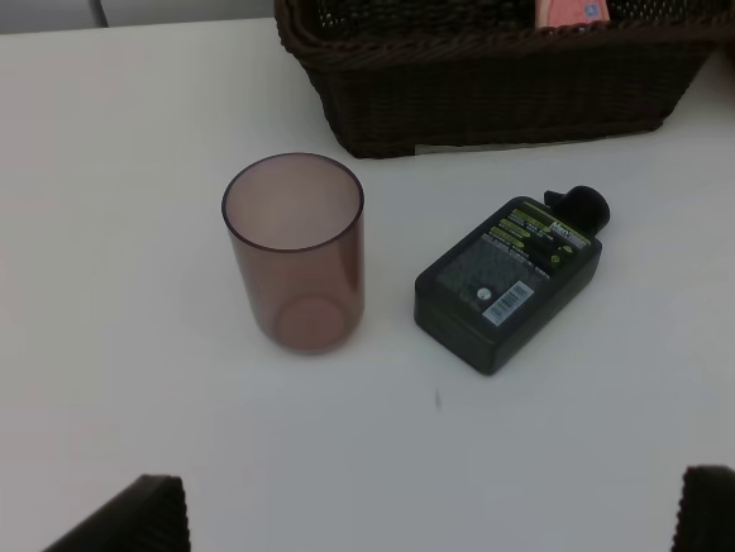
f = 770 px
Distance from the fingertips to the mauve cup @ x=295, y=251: 249 millimeters.
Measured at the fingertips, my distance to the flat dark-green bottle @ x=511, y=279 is 318 millimeters.
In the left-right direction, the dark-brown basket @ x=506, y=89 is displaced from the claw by 62 millimeters right.
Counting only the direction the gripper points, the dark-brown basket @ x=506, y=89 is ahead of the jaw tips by 411 millimeters.
